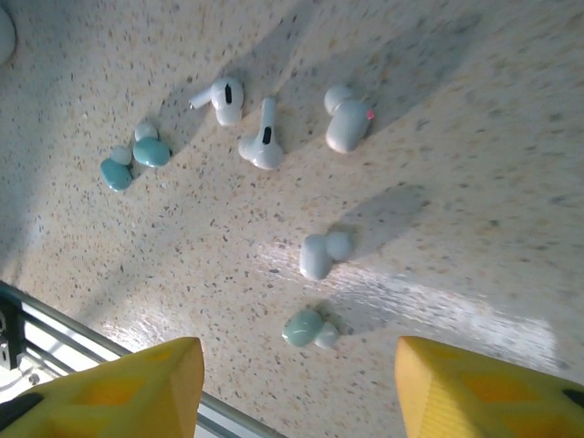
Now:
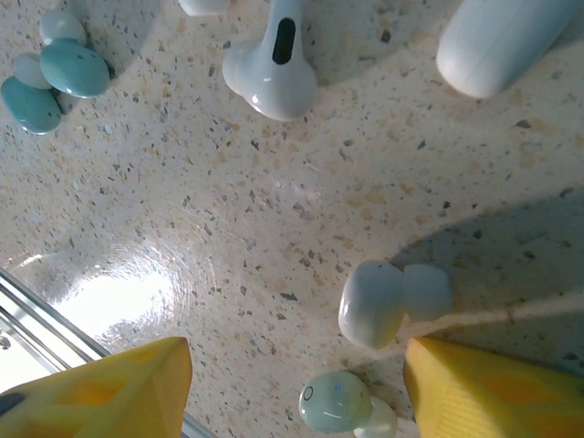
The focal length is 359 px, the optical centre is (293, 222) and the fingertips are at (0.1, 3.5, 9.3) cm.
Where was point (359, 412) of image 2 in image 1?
[316, 327]
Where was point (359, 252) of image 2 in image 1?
[309, 234]
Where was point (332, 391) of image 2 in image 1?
[302, 326]
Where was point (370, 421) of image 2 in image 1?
[322, 331]
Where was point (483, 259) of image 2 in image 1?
[363, 226]
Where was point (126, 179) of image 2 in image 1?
[172, 215]
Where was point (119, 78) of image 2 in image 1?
[175, 156]
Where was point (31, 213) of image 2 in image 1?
[90, 252]
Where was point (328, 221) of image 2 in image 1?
[292, 220]
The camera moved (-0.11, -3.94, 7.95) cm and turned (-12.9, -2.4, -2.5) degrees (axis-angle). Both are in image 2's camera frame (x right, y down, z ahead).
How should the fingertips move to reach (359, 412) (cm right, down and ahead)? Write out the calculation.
Match in image 1: (316, 327)
Lens distortion: small
Corrected for the turn = (316, 327) rotated by (12.9, 2.4, 2.5) degrees = (327, 245)
Disparity in y = 245 - 412 = -167 px
Pixels from centre = 245 - 222 = 23 px
Depth = (focal length * move down - pixels from centre * move ahead) / disparity = (359 * (-3.94) - 23 * 7.95) / (-167) = (-1414.46 - 182.85) / (-167) = -1597.31 / (-167) = 9.6 cm
Right of the camera = (x - centre x) * depth / focal length = (359 - 293) * 9.6 / 359 = 1.8 cm
Down from the camera = (y - centre y) * depth / focal length = (412 - 222) * 9.6 / 359 = 5.1 cm
Offset = (right, down, depth) - fingertips = (1.8, 5.1, 9.6) - (0.1, 3.5, 9.3) = (1.7, 1.6, 0.3) cm
Between the fingers? maybe
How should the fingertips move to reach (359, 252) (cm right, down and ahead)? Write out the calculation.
Match in image 1: (309, 234)
Lens distortion: small
Corrected for the turn = (309, 234) rotated by (12.9, 2.4, 2.5) degrees = (326, 153)
Disparity in y = 153 - 252 = -99 px
Pixels from centre = 153 - 222 = -69 px
Depth = (focal length * move down - pixels from centre * move ahead) / disparity = (359 * (-3.94) - (-69) * 7.95) / (-99) = (-1414.46 - (-548.55)) / (-99) = -865.91 / (-99) = 8.7 cm
Right of the camera = (x - centre x) * depth / focal length = (359 - 293) * 8.7 / 359 = 1.6 cm
Down from the camera = (y - centre y) * depth / focal length = (252 - 222) * 8.7 / 359 = 0.7 cm
Offset = (right, down, depth) - fingertips = (1.6, 0.7, 8.7) - (0.1, 3.5, 9.3) = (1.5, -2.8, -0.6) cm
Between the fingers? no
